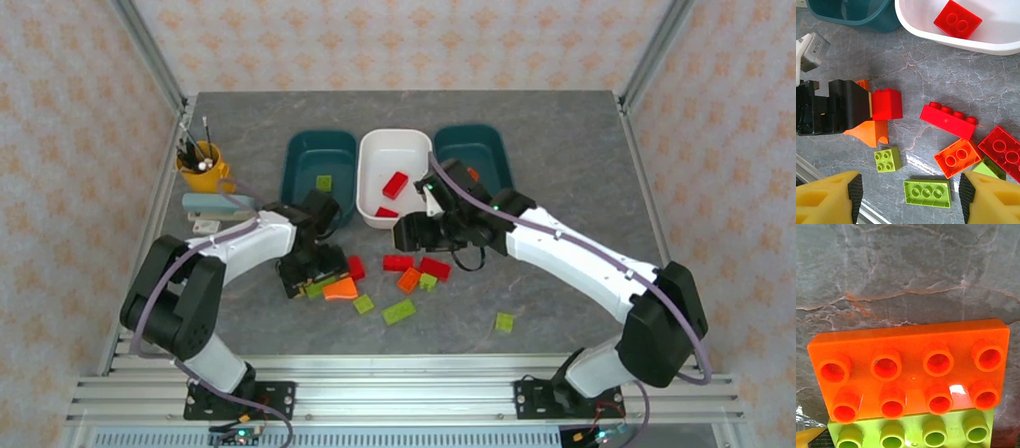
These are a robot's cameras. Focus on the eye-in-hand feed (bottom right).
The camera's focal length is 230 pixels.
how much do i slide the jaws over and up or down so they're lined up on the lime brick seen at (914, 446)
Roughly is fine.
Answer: 4 mm to the left, 3 mm down
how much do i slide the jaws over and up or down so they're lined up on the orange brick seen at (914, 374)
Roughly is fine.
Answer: 4 mm to the left, 33 mm up
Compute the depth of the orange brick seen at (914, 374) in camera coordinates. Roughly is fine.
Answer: approximately 75 mm
